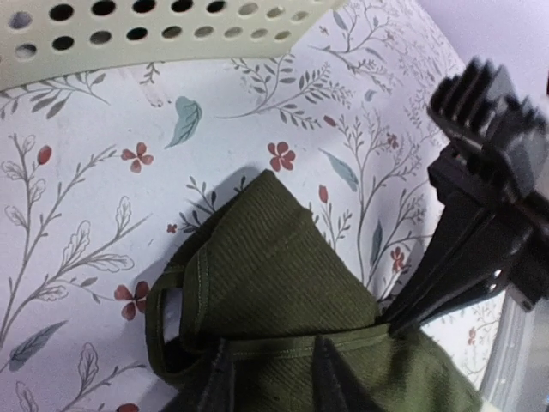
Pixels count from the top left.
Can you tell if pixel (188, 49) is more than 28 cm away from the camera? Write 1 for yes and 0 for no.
0
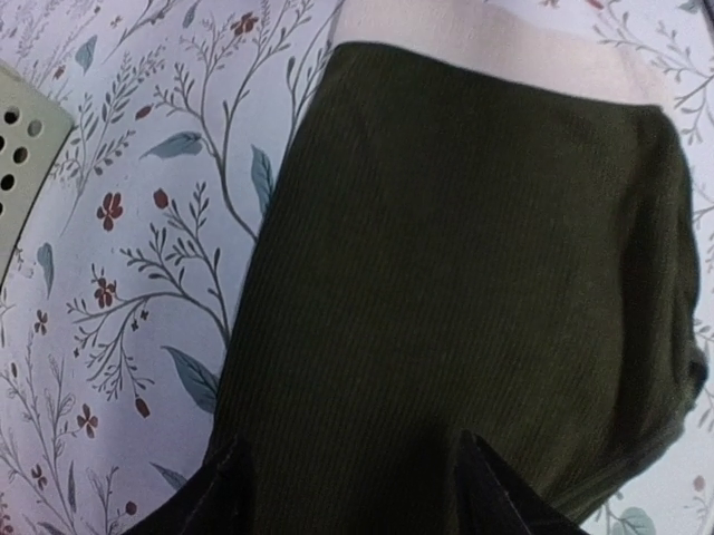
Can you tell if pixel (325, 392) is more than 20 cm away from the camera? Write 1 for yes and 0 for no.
0
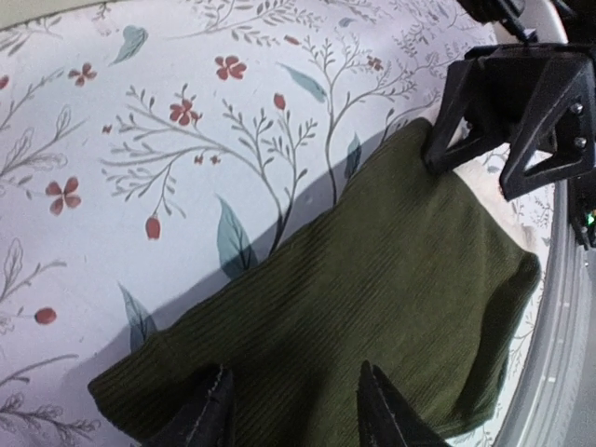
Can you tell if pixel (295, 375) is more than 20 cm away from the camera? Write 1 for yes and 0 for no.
0
